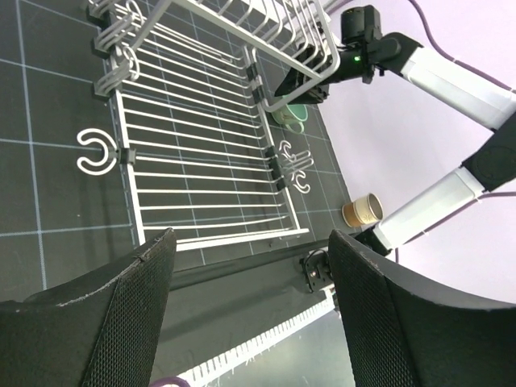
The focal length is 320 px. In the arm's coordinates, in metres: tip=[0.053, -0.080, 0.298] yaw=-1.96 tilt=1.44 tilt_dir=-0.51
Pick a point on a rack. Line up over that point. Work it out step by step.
Rack: at (197, 152)
Going straight down, the gripper lands at: (64, 312)
Gap right in the image ≈ 0.138 m
Gap up in the image ≈ 0.279 m
Image right, in the arm's axes = (cos(yaw), sin(yaw)) = (cos(-1.96), sin(-1.96)) = (-0.379, -0.925)
Image up, in the arm's axes = (-sin(yaw), cos(yaw)) = (0.925, -0.379)
Move = gap right × image right + gap up × image up = 0.138 × (-0.379, -0.925) + 0.279 × (0.925, -0.379) = (0.206, -0.233) m
Target = tip + move = (0.053, -0.080) + (0.206, -0.233) = (0.259, -0.313) m
Distance to move = √(0.206² + (-0.233)²) = 0.311 m
Lined up already (within 0.02 m)? 0.311 ≥ 0.02, so no
